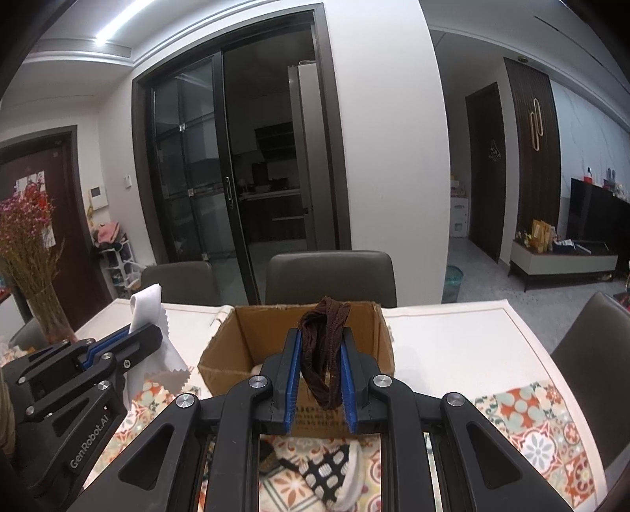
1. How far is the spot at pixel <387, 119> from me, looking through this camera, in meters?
Maybe 1.061 metres.
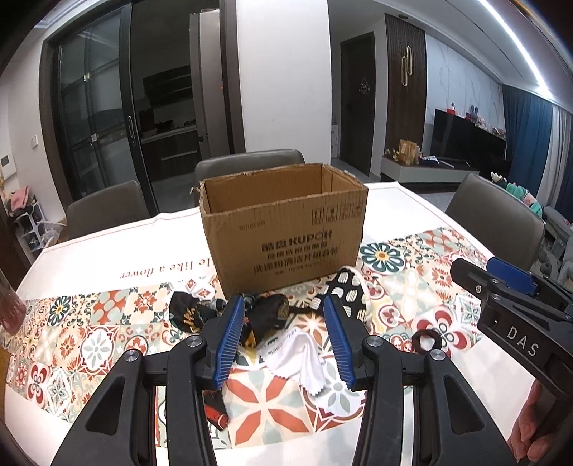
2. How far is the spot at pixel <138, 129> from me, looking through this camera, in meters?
Maybe 1.102 metres.
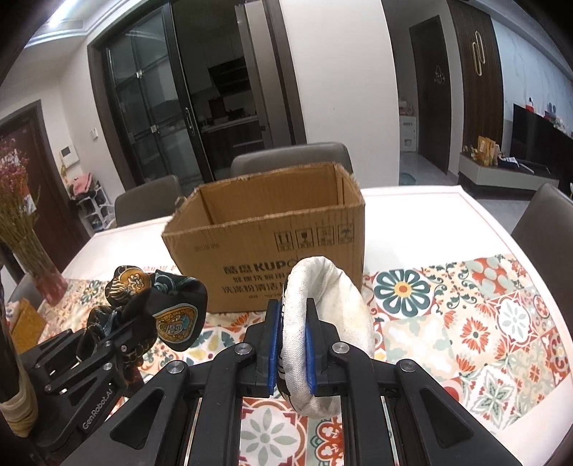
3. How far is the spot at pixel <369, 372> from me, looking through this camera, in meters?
Maybe 0.060 metres.
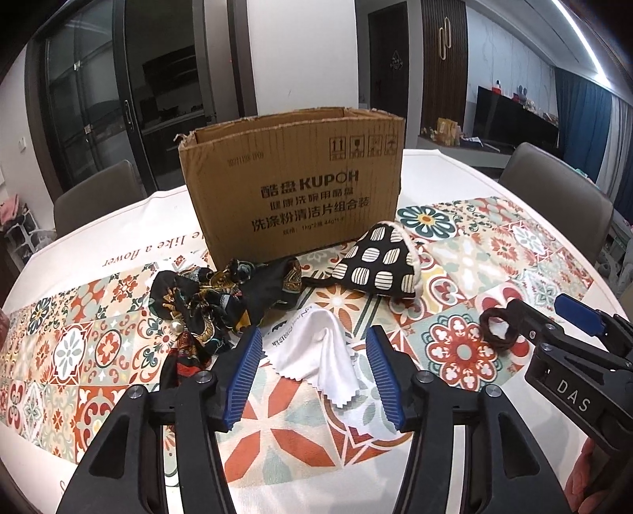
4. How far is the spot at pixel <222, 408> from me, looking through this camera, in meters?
Maybe 0.065 metres.
